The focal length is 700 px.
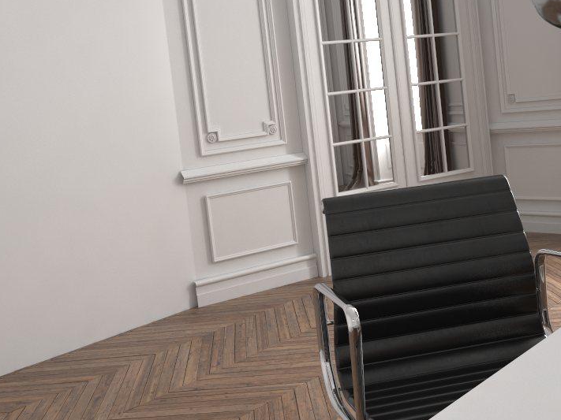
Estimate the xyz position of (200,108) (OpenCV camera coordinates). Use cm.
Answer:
(-48, -61, 414)

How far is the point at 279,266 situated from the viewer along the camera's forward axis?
4.45 meters

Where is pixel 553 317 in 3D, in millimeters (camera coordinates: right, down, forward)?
(1293, 508, 3364)

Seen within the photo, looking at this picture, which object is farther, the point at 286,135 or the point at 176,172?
the point at 286,135

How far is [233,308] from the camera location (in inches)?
162

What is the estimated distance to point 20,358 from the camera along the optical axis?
11.5ft

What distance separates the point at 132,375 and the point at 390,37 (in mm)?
2794

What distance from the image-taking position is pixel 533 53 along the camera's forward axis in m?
4.88

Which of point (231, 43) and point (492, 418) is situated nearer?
point (492, 418)

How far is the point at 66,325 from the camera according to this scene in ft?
12.0

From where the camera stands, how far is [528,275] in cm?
170

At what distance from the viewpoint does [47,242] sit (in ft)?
11.7

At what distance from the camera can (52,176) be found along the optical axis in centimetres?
357

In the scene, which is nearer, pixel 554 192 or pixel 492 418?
pixel 492 418

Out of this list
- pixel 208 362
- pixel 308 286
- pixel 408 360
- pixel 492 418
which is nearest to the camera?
pixel 492 418

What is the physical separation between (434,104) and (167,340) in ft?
8.27

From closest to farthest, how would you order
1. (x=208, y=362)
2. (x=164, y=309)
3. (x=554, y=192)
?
1. (x=208, y=362)
2. (x=164, y=309)
3. (x=554, y=192)

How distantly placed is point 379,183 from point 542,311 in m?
3.03

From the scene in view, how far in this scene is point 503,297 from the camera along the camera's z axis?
1703 mm

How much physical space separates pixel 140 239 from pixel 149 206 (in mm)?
188

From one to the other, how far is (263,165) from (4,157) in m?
1.54

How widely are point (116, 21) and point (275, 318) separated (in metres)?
1.84

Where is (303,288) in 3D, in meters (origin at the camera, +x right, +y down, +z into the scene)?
(0.14, 0.48, 4.37)
